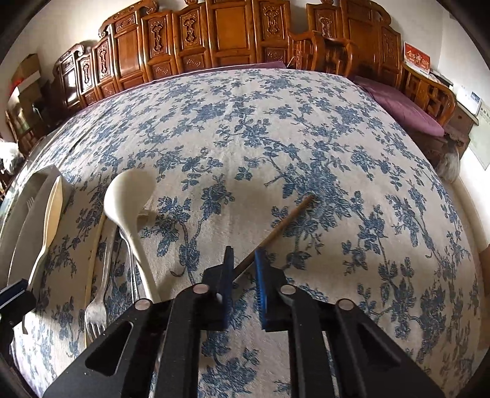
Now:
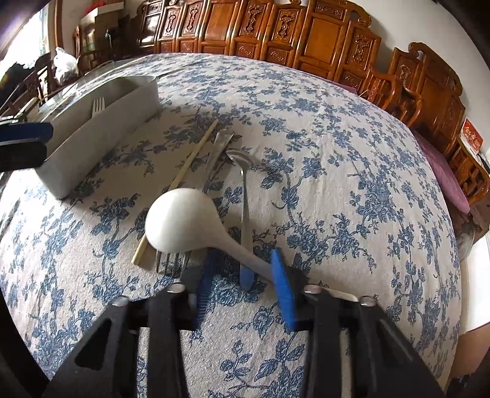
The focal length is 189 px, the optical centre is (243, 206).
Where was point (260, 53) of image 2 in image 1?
[177, 67]
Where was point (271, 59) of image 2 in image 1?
[189, 68]
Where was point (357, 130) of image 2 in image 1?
[278, 112]
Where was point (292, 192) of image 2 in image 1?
[191, 248]
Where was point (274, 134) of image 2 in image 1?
[169, 173]
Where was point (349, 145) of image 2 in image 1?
[265, 139]
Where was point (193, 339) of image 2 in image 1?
out of view
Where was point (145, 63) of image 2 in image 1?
[66, 132]
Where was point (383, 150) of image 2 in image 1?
[317, 120]
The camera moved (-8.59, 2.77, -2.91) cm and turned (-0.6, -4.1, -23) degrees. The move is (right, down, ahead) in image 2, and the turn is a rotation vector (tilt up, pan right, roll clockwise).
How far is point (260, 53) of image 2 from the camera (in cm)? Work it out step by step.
Same point in image 1: (177, 67)
Lens distortion: too large to triangulate
Estimated depth ≈ 91.6 cm
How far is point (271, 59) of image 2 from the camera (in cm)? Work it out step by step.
Same point in image 1: (189, 68)
Lens distortion: too large to triangulate
Estimated depth ≈ 92.6 cm
